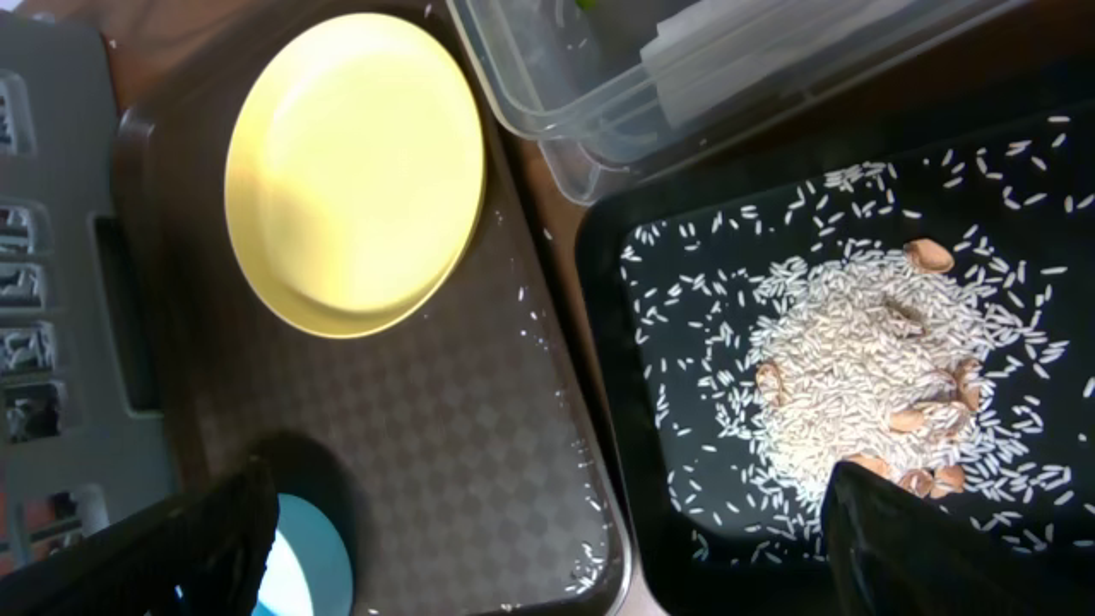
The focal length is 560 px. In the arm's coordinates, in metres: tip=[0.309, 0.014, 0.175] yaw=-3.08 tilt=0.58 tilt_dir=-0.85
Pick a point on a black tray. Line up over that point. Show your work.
Black tray: pixel (712, 587)
Spot straight below the gripper: (688, 388)
Error right in the image ≈ 0.012 m
Error up in the image ≈ -0.089 m
Image right, in the arm's axes = (cos(yaw), sin(yaw)) = (cos(-3.08), sin(-3.08)) = (-0.998, -0.062)
Image up, in the arm's axes = (-sin(yaw), cos(yaw)) = (0.062, -0.998)
Move = error right × image right + error up × image up = 0.012 × (-0.998, -0.062) + (-0.089) × (0.062, -0.998) = (-0.017, 0.088) m
Target = tip + move = (0.309, 0.014) + (-0.017, 0.088) = (0.292, 0.102) m
Length of the move = √((-0.017)² + 0.088²) = 0.090 m
Lined up to begin with (within 0.02 m)? 0.090 ≥ 0.02, so no
